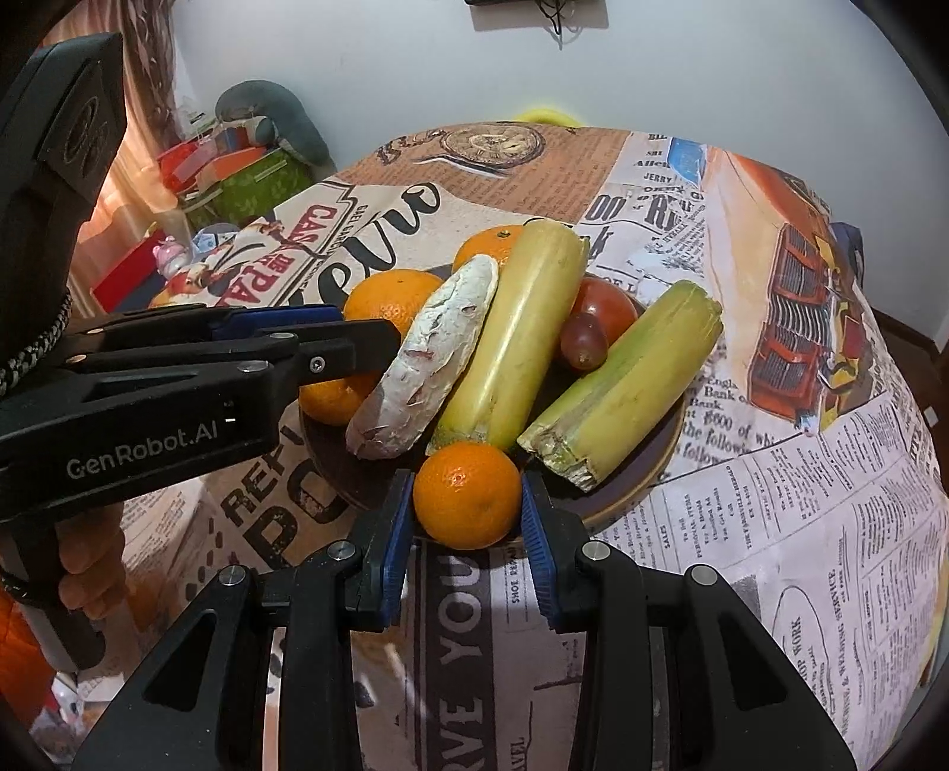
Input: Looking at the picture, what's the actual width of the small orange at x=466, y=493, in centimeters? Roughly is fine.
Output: 3 centimeters
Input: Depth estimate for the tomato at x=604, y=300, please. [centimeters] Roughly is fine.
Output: 16 centimeters
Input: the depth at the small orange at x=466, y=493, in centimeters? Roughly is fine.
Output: 10 centimeters
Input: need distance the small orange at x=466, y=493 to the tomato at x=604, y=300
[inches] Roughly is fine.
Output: 4 inches
